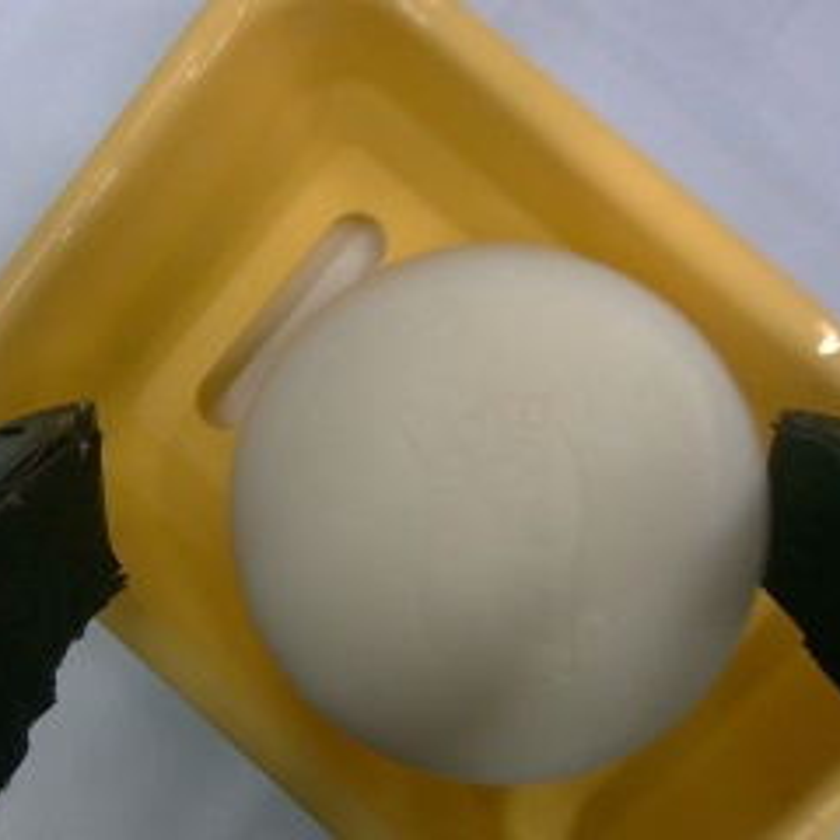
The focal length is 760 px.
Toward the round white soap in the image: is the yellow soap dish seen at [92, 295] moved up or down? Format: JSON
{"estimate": "down"}
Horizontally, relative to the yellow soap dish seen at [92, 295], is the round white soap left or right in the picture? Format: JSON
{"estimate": "right"}
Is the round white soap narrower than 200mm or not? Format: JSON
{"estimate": true}
